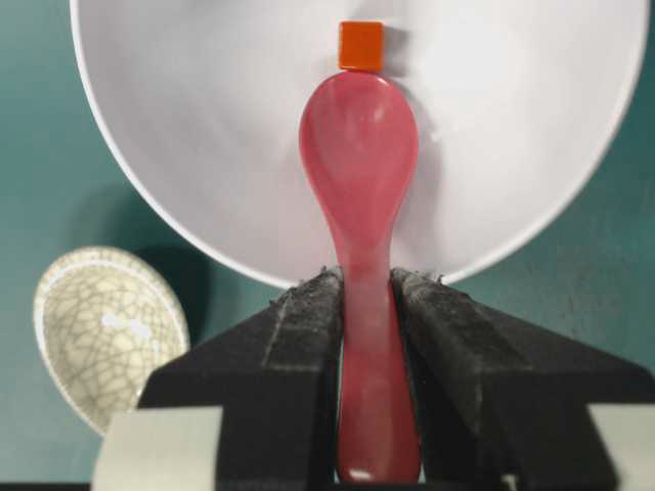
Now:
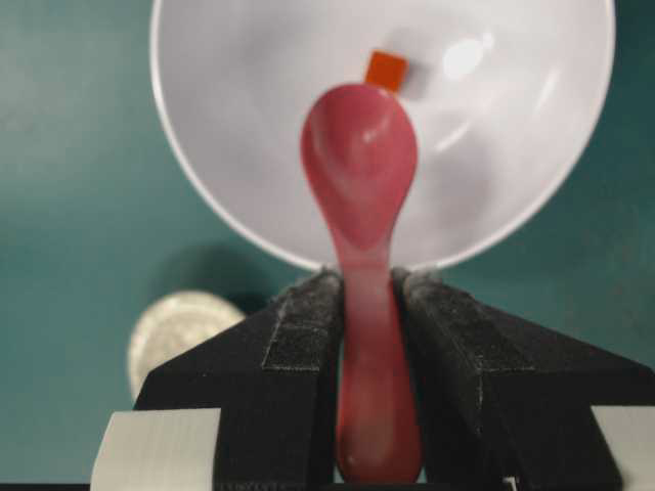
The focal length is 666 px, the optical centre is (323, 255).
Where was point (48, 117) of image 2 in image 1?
out of view
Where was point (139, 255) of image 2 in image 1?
[54, 185]
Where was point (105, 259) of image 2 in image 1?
[14, 183]
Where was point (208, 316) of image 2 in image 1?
[125, 275]
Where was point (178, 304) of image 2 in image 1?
[92, 258]
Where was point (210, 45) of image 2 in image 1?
out of view
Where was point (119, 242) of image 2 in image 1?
[31, 167]
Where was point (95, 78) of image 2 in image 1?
out of view
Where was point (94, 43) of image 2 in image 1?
out of view
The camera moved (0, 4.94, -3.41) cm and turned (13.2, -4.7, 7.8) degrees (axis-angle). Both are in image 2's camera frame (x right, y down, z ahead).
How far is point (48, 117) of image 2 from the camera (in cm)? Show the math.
Same point in image 1: out of view, so can't triangulate
Depth by eye ≈ 31.8 cm
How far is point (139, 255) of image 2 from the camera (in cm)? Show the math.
Same point in image 1: (54, 185)
Lens distortion: small
Without the rotation = (54, 185) rotated by (-13.2, 4.7, -7.8) degrees = (117, 371)
Shift in y = 371 - 255 = 116 px
Pixels from centre = 371 - 255 = 116 px
Depth = (focal length * move down - pixels from centre * move ahead) / shift = (666 * 4.94 - 116 * (-3.41)) / 116 = (3290.04 - (-395.56)) / 116 = 3685.6 / 116 = 31.8 cm
